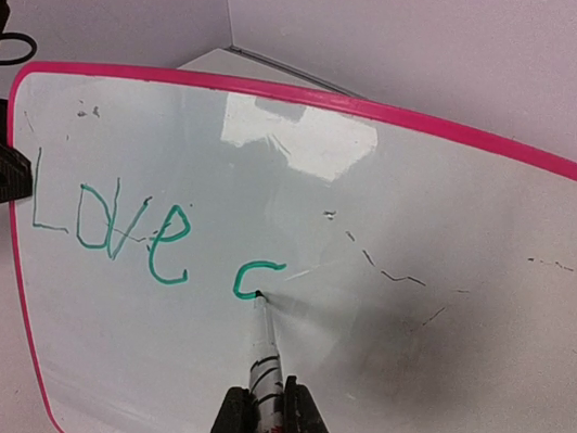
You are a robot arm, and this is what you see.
Query: Quick one: depth of the marker at (x=265, y=355)?
(A) 11 cm
(B) 37 cm
(C) 6 cm
(D) 20 cm
Result: (A) 11 cm
Query: Give the depth of the spot at pixel (x=187, y=279) relative to the camera.
(A) 104 cm
(B) 55 cm
(C) 16 cm
(D) 29 cm
Result: (C) 16 cm
Query: For my depth test, please say which of the spot at pixel (x=201, y=4) and the spot at pixel (x=274, y=167) is the farther object.
(A) the spot at pixel (x=201, y=4)
(B) the spot at pixel (x=274, y=167)
Result: (A) the spot at pixel (x=201, y=4)
Query: Depth to the spot at pixel (x=531, y=48), please.
(A) 38 cm
(B) 13 cm
(C) 63 cm
(D) 23 cm
Result: (A) 38 cm
Query: What distance is the spot at pixel (x=289, y=37) from the camera at?
(A) 67 cm
(B) 105 cm
Result: (A) 67 cm
Query: What's the camera-distance offset of the spot at pixel (x=540, y=88) beyond the spot at pixel (x=559, y=332)?
(A) 29 cm
(B) 58 cm
Result: (A) 29 cm
